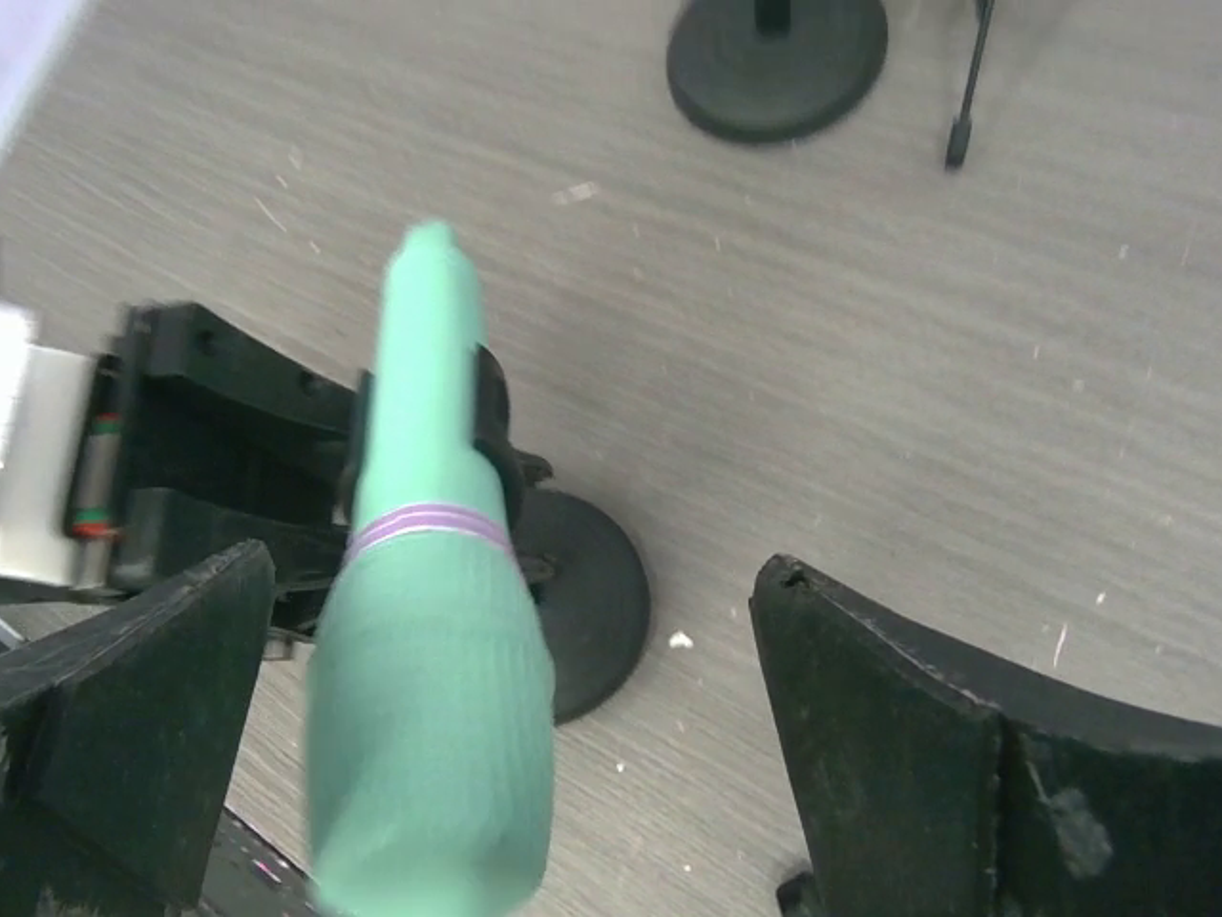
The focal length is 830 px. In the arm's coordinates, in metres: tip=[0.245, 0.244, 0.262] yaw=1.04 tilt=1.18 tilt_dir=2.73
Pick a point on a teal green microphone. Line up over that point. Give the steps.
Teal green microphone: at (430, 663)
Spot straight below the gripper: (677, 656)
Gap right in the picture ~ -0.011 m
Gap up in the picture ~ -0.017 m
Picture right, in the arm's axes = (cos(yaw), sin(yaw)) = (cos(1.04), sin(1.04)) = (0.506, 0.862)
Picture up, in the arm's axes = (-sin(yaw), cos(yaw)) = (-0.862, 0.506)
Move = gap right * picture right + gap up * picture up = -0.011 * (0.506, 0.862) + (-0.017) * (-0.862, 0.506) = (0.009, -0.018) m
Goal = tip + move = (0.245, 0.244) + (0.009, -0.018) = (0.254, 0.226) m
Distance to move = sqrt(0.009**2 + (-0.018)**2) = 0.02012 m
Lined up before the move (within 0.02 m)? 0.02012 >= 0.02, so no
